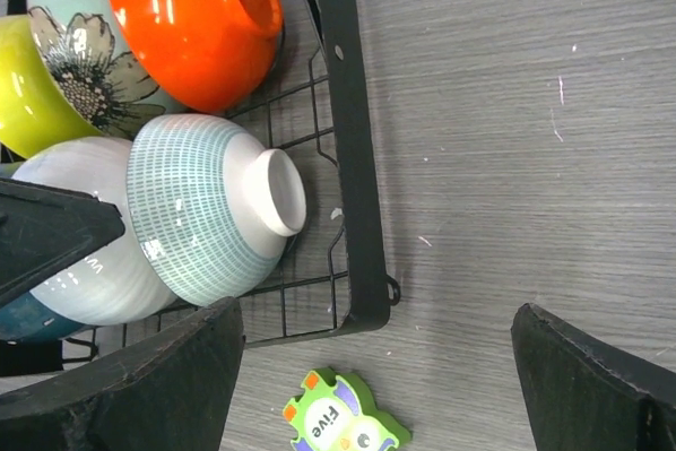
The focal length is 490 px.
Question: The green toy vs the white bowl near column 214, row 187: which is smaller in real life?
Answer: The green toy

Question: Which horizontal direction should the white bowl near column 214, row 187 be moved so that it is in the centre of the image, not off to one side?
Answer: Right

Question: For the dish rack near column 327, row 294, the stationary target, which direction must the white bowl near column 214, row 187 be moved horizontally in the image?
Answer: Right

Question: Left or right: which way does the white bowl near column 214, row 187 travel to reach the green toy in this shot?
Answer: Right

Question: The green toy is the goal: which vertical direction on screen gets the white bowl near column 214, row 187 there?
Answer: Down

Question: To head to the dish rack near column 327, row 294, should the green toy move down or up in the image?
Answer: Up

